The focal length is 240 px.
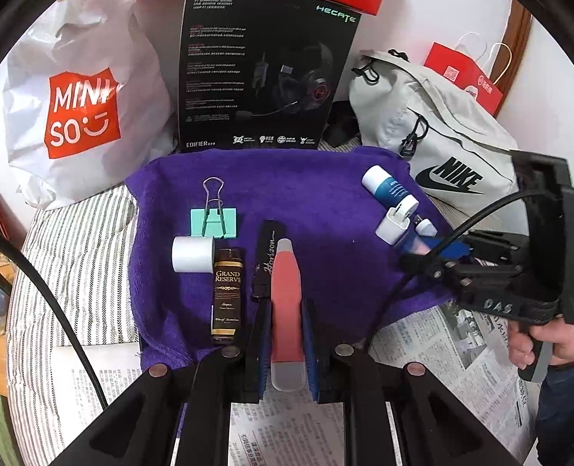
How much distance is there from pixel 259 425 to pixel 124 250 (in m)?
0.19

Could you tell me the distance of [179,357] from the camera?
0.10 m

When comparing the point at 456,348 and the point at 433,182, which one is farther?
the point at 433,182

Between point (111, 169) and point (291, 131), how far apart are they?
0.24 m

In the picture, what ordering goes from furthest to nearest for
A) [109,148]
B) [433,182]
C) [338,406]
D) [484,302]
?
1. [433,182]
2. [109,148]
3. [338,406]
4. [484,302]

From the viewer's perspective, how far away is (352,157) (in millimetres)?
295

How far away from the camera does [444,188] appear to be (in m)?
0.32

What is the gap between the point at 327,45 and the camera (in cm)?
22.3

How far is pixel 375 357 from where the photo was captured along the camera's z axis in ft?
0.54

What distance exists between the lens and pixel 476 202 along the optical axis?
321 millimetres

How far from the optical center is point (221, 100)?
24.9 cm

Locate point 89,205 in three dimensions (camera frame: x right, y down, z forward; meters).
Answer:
(-0.231, -0.036, 0.204)

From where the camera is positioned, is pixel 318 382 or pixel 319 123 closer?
pixel 318 382

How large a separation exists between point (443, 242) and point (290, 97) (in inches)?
9.76

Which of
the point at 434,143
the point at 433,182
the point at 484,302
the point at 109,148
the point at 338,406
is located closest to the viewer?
the point at 484,302

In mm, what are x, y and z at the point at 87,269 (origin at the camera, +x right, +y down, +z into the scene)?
(-187, 31, 159)

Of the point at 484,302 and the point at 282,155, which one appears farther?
the point at 282,155

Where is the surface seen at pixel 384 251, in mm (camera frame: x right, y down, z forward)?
(104, 19, 237)

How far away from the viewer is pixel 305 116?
0.30m

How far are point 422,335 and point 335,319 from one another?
0.317 ft

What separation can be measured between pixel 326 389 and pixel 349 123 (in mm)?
419

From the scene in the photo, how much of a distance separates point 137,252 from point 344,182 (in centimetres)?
25.1

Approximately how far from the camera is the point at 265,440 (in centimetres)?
11.1
